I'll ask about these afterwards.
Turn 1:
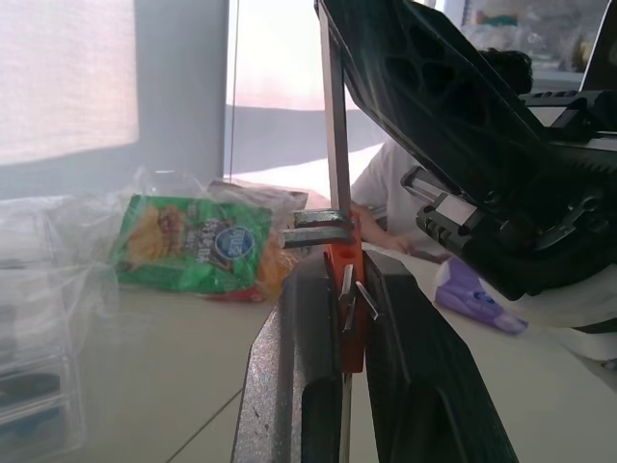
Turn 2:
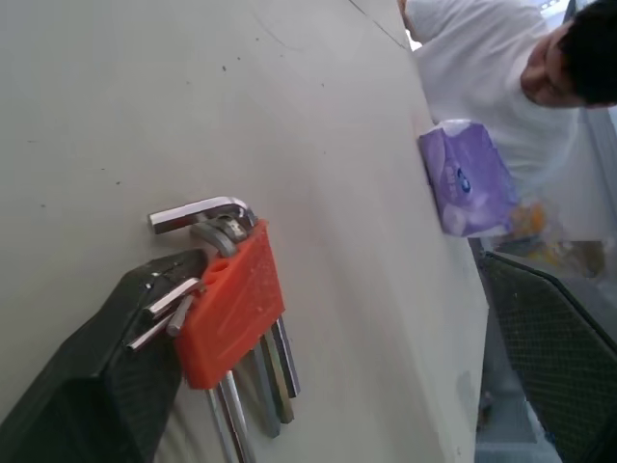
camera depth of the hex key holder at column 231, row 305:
8.3 centimeters.
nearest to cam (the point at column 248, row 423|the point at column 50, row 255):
The point at column 50, row 255.
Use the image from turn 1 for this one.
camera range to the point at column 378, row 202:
108.0 centimeters.
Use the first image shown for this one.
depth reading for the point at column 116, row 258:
53.5 centimeters.
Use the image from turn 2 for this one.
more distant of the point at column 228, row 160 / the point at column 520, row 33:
The point at column 520, row 33.
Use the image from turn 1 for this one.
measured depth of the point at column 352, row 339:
8.2 centimeters.
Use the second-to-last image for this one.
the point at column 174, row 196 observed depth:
58.4 centimeters.
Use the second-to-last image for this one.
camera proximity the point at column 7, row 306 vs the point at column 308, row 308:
The point at column 308, row 308.
